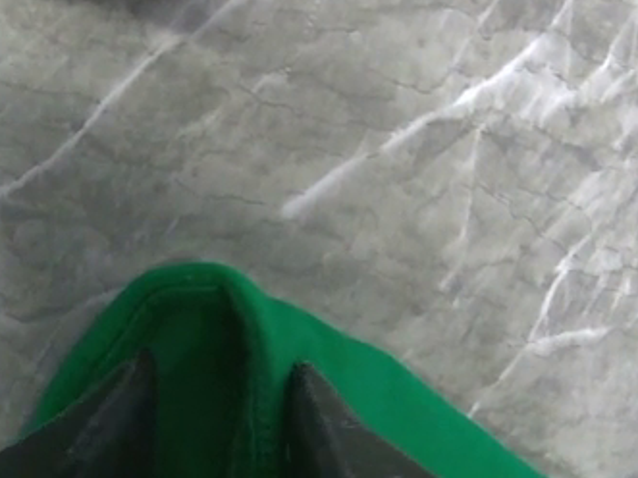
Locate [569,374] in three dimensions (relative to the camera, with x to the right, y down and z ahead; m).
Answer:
(0.070, 0.038, 0.217)

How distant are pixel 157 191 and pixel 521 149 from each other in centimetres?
9.6

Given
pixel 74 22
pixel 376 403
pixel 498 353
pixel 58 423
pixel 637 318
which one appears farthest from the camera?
pixel 637 318

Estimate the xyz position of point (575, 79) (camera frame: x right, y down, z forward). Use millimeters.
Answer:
(65, -41, 203)

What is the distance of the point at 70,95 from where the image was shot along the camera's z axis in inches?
5.65

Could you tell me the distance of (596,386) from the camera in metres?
0.22

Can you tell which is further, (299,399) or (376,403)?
(376,403)

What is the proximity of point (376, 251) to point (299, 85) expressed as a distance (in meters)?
0.04

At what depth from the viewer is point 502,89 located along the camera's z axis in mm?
192

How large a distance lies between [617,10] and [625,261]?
0.07m

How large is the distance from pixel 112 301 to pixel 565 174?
0.404 feet

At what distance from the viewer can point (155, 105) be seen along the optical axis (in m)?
0.15

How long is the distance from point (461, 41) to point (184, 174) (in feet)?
0.25

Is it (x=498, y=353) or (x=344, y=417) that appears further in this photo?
(x=498, y=353)

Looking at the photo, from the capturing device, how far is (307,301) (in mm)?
174

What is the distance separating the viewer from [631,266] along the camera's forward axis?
0.22 m

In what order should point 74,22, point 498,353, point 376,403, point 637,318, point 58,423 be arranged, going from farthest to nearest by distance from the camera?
point 637,318 > point 498,353 > point 376,403 > point 74,22 > point 58,423

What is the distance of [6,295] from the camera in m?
0.14

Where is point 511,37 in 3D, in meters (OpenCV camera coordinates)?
(0.046, -0.049, 0.192)

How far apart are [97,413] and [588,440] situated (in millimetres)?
165

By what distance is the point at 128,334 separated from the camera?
0.15m

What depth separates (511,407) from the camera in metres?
0.21

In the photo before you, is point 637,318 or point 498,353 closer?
point 498,353
